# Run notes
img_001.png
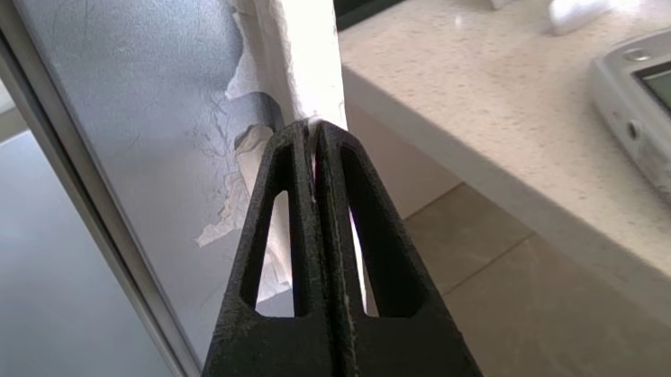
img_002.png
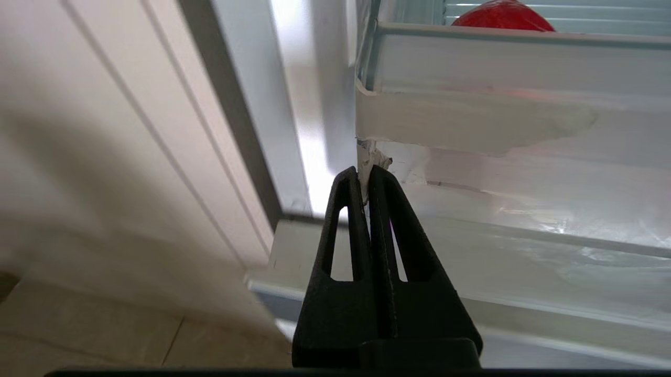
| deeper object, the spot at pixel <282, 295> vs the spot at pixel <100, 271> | the spot at pixel <100, 271> |
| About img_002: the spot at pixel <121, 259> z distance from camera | 53 cm |
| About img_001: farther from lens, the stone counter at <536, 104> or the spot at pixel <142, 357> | the spot at pixel <142, 357> |
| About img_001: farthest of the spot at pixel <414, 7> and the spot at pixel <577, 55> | the spot at pixel <414, 7> |
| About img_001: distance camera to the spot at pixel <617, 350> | 124 cm |
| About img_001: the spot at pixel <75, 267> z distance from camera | 80 cm |
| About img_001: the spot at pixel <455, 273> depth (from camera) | 139 cm |
